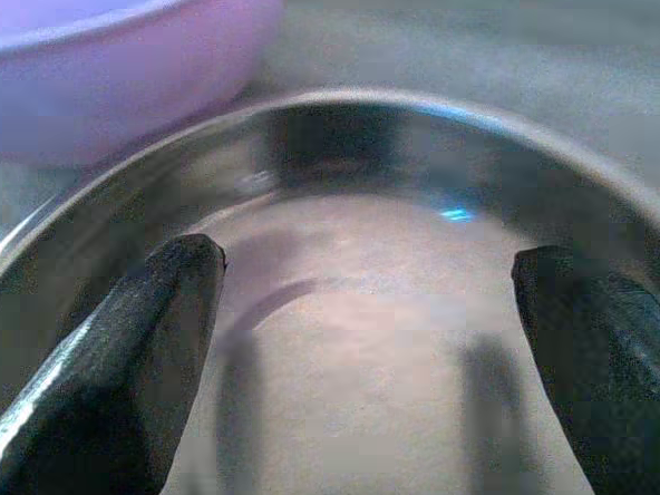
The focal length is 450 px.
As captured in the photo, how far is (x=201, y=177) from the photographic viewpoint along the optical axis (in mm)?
129

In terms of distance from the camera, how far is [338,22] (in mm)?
189

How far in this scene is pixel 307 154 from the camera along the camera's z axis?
0.136 m

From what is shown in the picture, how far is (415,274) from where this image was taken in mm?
125

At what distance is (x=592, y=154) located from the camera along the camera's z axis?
13.4 centimetres

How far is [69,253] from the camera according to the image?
4.67 inches

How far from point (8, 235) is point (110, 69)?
0.051m

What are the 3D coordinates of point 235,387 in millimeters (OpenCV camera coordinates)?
(-23, 35, 112)

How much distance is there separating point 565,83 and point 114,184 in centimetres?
15.6

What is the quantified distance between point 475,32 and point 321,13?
6.6 cm

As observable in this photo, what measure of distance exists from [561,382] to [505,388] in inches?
1.24

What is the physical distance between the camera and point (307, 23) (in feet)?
0.618

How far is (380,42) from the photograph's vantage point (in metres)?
0.180

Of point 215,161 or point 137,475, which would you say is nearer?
point 137,475

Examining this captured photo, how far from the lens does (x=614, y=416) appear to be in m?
0.064

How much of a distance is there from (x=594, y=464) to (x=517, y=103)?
0.394 feet

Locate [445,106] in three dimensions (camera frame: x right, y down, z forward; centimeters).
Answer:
(3.6, -4.3, 13.8)

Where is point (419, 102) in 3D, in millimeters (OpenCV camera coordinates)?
(30, -49, 149)

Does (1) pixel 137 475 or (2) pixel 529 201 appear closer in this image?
(1) pixel 137 475

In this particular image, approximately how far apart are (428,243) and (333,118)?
0.047 m
